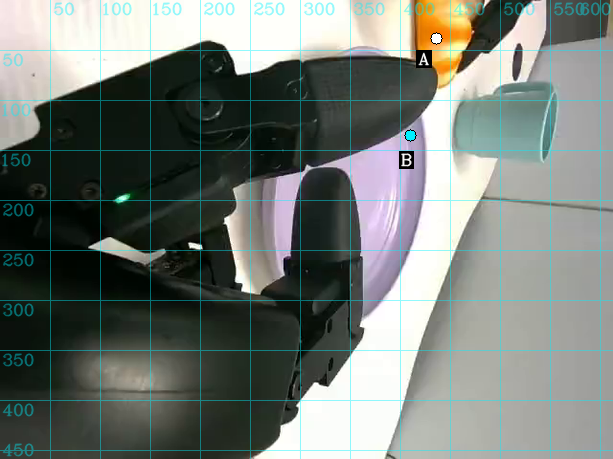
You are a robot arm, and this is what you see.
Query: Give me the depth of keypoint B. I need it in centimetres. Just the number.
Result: 32.5
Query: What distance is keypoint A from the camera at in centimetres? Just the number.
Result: 32.4
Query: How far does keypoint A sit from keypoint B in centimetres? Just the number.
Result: 8.8
